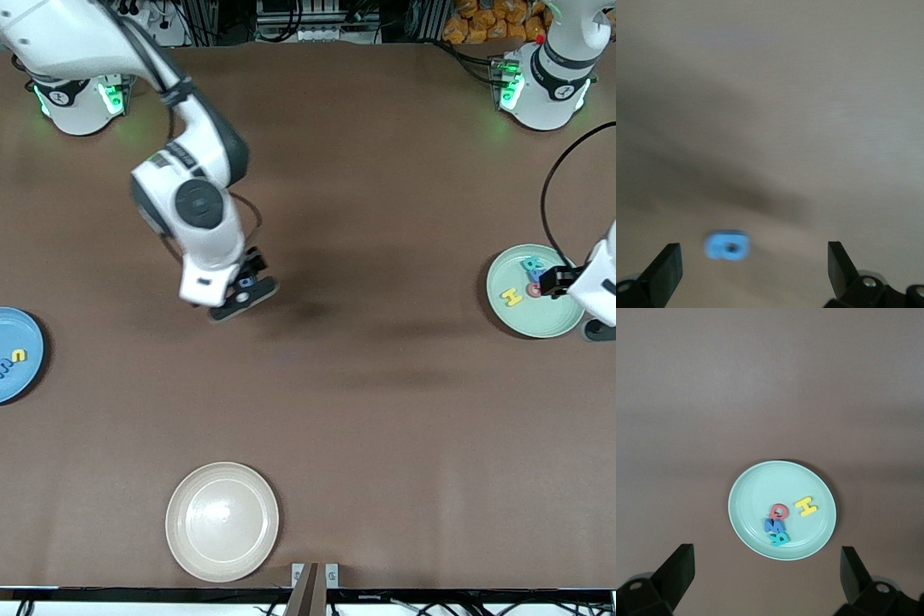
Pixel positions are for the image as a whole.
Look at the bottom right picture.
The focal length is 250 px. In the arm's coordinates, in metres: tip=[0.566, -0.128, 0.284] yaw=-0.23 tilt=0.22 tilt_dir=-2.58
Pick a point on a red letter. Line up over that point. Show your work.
Red letter: at (780, 512)
Spot straight below the gripper: (803, 459)
Gap right in the picture ≈ -0.045 m
Gap up in the picture ≈ -0.103 m
Picture right, in the arm's axes = (cos(yaw), sin(yaw)) = (cos(-0.23), sin(-0.23)) = (0.974, -0.228)
Picture up, in the arm's axes = (-sin(yaw), cos(yaw)) = (0.228, 0.974)
Move = gap right * picture right + gap up * picture up = -0.045 * (0.974, -0.228) + (-0.103) * (0.228, 0.974) = (-0.067, -0.090) m
Goal = tip + move = (0.566, -0.128) + (-0.067, -0.090) = (0.499, -0.218) m
Distance to move = sqrt((-0.067)^2 + (-0.090)^2) = 0.112 m
Already lined up (within 0.02 m)? 0.112 >= 0.02, so no
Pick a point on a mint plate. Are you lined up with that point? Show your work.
Mint plate: at (758, 529)
Spot straight below the gripper: (803, 459)
Gap right in the picture ≈ -0.089 m
Gap up in the picture ≈ -0.144 m
Picture right, in the arm's axes = (cos(yaw), sin(yaw)) = (cos(-0.23), sin(-0.23)) = (0.974, -0.228)
Picture up, in the arm's axes = (-sin(yaw), cos(yaw)) = (0.228, 0.974)
Move = gap right * picture right + gap up * picture up = -0.089 * (0.974, -0.228) + (-0.144) * (0.228, 0.974) = (-0.120, -0.120) m
Goal = tip + move = (0.566, -0.128) + (-0.120, -0.120) = (0.446, -0.248) m
Distance to move = sqrt((-0.120)^2 + (-0.120)^2) = 0.170 m
Lined up (within 0.02 m)? 0.170 >= 0.02, so no
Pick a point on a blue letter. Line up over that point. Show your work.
Blue letter: at (774, 527)
Spot straight below the gripper: (803, 459)
Gap right in the picture ≈ -0.055 m
Gap up in the picture ≈ -0.131 m
Picture right, in the arm's axes = (cos(yaw), sin(yaw)) = (cos(-0.23), sin(-0.23)) = (0.974, -0.228)
Picture up, in the arm's axes = (-sin(yaw), cos(yaw)) = (0.228, 0.974)
Move = gap right * picture right + gap up * picture up = -0.055 * (0.974, -0.228) + (-0.131) * (0.228, 0.974) = (-0.083, -0.115) m
Goal = tip + move = (0.566, -0.128) + (-0.083, -0.115) = (0.483, -0.243) m
Distance to move = sqrt((-0.083)^2 + (-0.115)^2) = 0.142 m
Already lined up (within 0.02 m)? 0.142 >= 0.02, so no
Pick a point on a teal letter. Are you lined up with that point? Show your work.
Teal letter: at (779, 539)
Spot straight below the gripper: (803, 459)
Gap right in the picture ≈ -0.046 m
Gap up in the picture ≈ -0.159 m
Picture right, in the arm's axes = (cos(yaw), sin(yaw)) = (cos(-0.23), sin(-0.23)) = (0.974, -0.228)
Picture up, in the arm's axes = (-sin(yaw), cos(yaw)) = (0.228, 0.974)
Move = gap right * picture right + gap up * picture up = -0.046 * (0.974, -0.228) + (-0.159) * (0.228, 0.974) = (-0.081, -0.144) m
Goal = tip + move = (0.566, -0.128) + (-0.081, -0.144) = (0.485, -0.272) m
Distance to move = sqrt((-0.081)^2 + (-0.144)^2) = 0.165 m
Lined up (within 0.02 m)? 0.165 >= 0.02, so no
